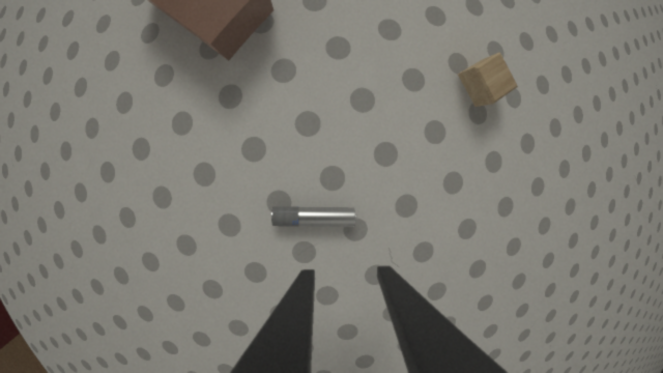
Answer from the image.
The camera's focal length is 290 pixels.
Does the battery near (313, 217) sit beyond the 0.07 m mark from the camera? Return JSON. Answer: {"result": true}
What distance is the cube near (488, 80) from the camera at? Answer in metres. Return JSON. Answer: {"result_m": 0.132}
Using depth, how far is the battery near (313, 217) from pixel (305, 213)? Answer in metres. Return JSON. Answer: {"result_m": 0.005}
Distance of pixel (151, 342) relative to the cube near (488, 80)? Answer in metres. Return JSON. Answer: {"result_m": 0.283}
How far is pixel (567, 117) from me, looking through this camera? Answer in metres. Return JSON. Answer: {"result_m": 0.161}
pixel (305, 213) further than 0.2 m from cam
Return JSON. Answer: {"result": false}
